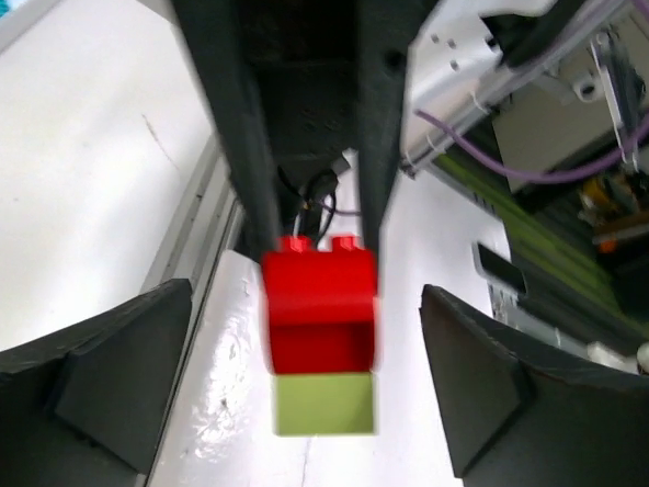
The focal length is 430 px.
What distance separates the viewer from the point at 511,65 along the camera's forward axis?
453mm

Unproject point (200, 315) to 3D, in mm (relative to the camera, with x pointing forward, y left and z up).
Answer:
(450, 131, -75)

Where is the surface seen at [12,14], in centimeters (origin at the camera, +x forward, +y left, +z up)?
(45.7, 33.6, 24.7)

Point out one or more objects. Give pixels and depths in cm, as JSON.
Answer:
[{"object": "red lego", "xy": [320, 306], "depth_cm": 12.1}, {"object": "pale yellow-green lego", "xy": [322, 405], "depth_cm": 12.8}]

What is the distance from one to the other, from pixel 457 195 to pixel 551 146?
2.783m

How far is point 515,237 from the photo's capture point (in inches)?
119.10

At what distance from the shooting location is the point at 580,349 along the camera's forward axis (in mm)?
874

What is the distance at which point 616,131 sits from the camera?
60.3cm

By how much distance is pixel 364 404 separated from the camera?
0.418ft

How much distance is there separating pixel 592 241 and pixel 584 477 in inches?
180.73

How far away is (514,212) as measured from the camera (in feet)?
10.608

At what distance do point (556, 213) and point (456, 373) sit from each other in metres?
4.166

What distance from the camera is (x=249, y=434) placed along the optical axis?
1.362ft

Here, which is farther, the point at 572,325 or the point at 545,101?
the point at 545,101

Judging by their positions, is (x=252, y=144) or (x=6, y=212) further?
(x=6, y=212)

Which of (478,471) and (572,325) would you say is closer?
(478,471)

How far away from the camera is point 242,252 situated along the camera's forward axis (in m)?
0.516

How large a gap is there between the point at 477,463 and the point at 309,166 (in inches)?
15.89
